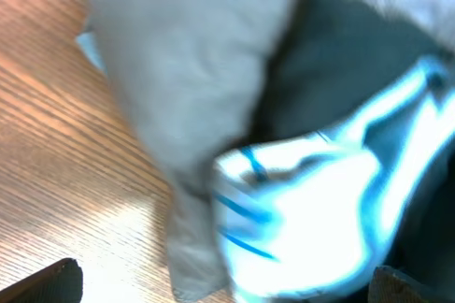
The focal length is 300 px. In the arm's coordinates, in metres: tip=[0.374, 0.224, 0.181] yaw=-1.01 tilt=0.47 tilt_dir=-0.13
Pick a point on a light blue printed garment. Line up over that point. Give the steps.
Light blue printed garment: pixel (313, 241)
Where the gripper would land: (179, 209)
Offset right in the image ≈ 0.069 m
Offset up in the image ≈ -0.014 m
Image right, in the arm's axes = (cos(yaw), sin(yaw)) = (cos(-1.01), sin(-1.01)) = (0.532, -0.847)
Image up, in the arm's axes = (-sin(yaw), cos(yaw)) = (0.847, 0.532)
Move = offset right * image right + offset up * image up = 0.069 * (0.532, -0.847) + (-0.014) * (0.847, 0.532) = (0.025, -0.066) m
Goal = tip + move = (0.374, 0.224) + (0.025, -0.066) = (0.399, 0.158) m
Length of the move = sqrt(0.025^2 + (-0.066)^2) = 0.071 m
Already lined up (within 0.02 m)? 0.071 >= 0.02, so no
